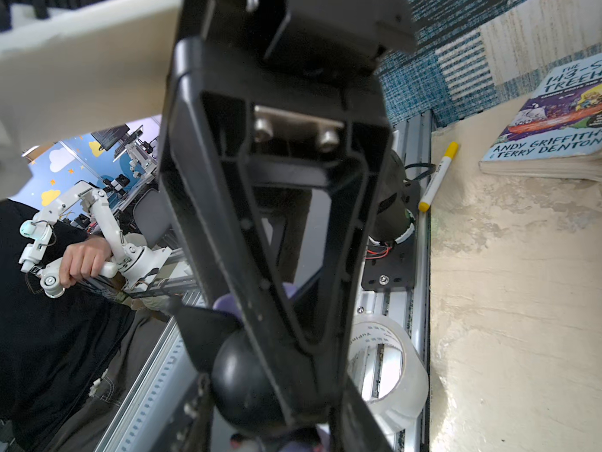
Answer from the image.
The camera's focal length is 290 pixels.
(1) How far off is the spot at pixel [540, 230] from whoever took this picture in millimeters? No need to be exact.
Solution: The spot at pixel [540, 230] sits about 349 mm away.
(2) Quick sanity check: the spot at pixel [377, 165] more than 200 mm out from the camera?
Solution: No.
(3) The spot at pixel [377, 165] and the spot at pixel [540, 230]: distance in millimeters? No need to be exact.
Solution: Straight line: 349 mm.
